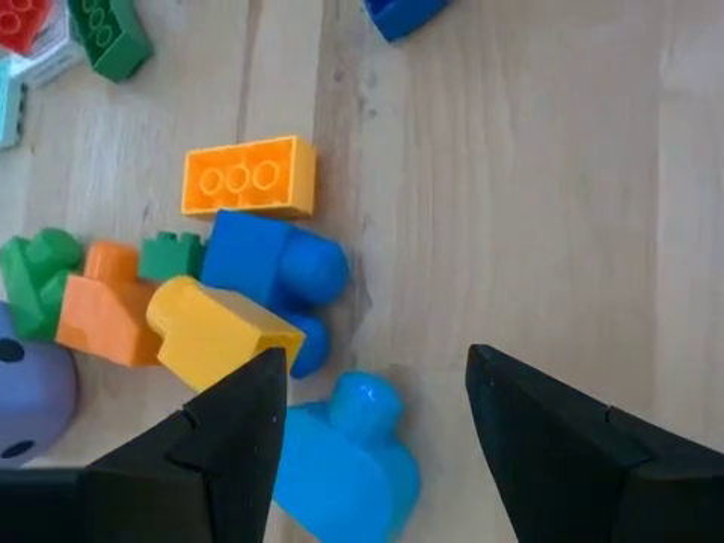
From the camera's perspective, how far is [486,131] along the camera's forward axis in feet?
0.654

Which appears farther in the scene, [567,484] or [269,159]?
[269,159]

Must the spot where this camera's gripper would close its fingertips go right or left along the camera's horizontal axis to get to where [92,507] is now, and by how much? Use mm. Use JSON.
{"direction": "left", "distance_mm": 23}

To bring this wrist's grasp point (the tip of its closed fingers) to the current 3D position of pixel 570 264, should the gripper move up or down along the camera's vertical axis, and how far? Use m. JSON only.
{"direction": "up", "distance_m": 0.023}

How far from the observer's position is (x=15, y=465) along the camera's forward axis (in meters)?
0.274

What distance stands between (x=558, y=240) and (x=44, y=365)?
28.1 cm

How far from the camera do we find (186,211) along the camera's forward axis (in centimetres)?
23.6

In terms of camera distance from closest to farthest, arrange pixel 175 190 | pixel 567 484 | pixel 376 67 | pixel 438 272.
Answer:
pixel 567 484, pixel 438 272, pixel 376 67, pixel 175 190

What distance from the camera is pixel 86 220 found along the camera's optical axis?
1.048 feet

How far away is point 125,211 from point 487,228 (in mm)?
226

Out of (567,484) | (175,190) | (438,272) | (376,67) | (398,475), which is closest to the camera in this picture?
(567,484)

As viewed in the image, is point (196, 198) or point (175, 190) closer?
point (196, 198)

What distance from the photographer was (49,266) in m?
0.286

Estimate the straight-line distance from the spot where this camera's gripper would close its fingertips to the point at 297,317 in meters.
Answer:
0.100

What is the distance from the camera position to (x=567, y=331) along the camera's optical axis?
18.0 cm

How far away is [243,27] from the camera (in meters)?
0.266

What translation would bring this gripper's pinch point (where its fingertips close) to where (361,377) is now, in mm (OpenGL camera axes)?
(-3, -21, -79)

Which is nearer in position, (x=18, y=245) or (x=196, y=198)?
(x=196, y=198)

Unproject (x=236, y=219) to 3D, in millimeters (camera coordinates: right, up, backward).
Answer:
(-56, 23, -212)

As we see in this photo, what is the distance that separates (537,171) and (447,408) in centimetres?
9.8

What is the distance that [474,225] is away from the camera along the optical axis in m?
0.198

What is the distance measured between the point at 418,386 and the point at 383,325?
0.098ft

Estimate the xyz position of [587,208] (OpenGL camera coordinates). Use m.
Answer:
(0.080, 0.022, -0.180)

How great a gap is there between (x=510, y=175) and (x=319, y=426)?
0.399 feet

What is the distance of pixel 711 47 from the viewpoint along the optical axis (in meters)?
0.168

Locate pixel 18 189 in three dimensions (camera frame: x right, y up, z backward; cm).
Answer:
(-26.9, 6.5, -36.3)

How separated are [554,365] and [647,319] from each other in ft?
0.112
